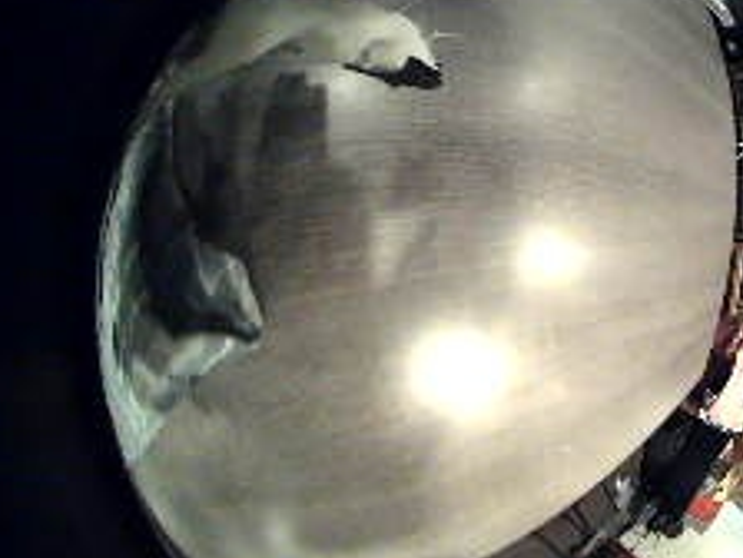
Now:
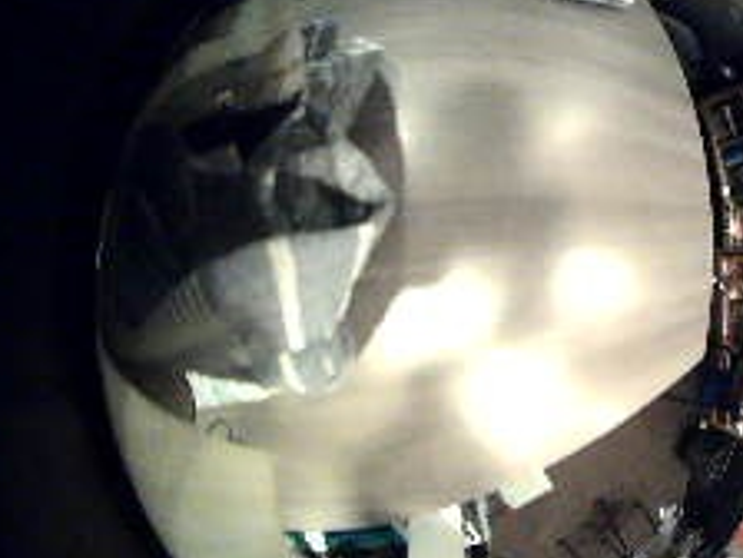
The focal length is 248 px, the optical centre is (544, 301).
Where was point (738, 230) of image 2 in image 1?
hidden
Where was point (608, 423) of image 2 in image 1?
[597, 479]
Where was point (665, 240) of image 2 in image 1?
[697, 236]
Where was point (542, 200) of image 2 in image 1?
[524, 143]
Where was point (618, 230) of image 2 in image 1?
[649, 217]
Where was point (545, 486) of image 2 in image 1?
hidden
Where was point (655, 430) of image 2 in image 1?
hidden
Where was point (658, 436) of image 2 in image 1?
hidden
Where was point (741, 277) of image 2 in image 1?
hidden
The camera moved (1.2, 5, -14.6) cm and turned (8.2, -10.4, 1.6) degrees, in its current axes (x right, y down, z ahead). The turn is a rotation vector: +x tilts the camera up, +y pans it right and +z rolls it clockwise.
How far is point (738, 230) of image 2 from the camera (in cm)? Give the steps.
Same point in image 1: hidden, so can't triangulate
Depth by eye ≈ 146.6 cm
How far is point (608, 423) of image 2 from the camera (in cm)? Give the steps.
Same point in image 1: (597, 479)
Lens distortion: too large to triangulate
Depth by eye ≈ 34.3 cm
